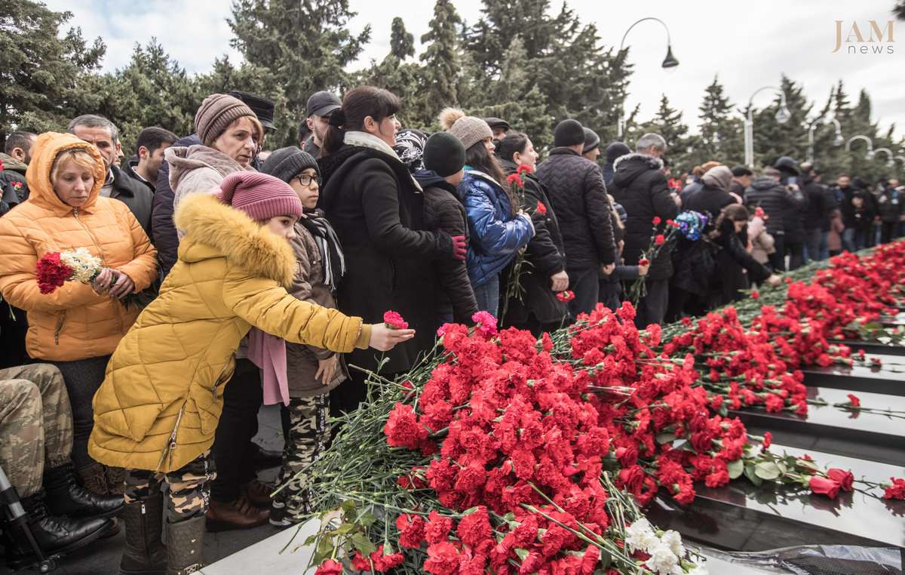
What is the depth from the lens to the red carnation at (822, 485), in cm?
226.0
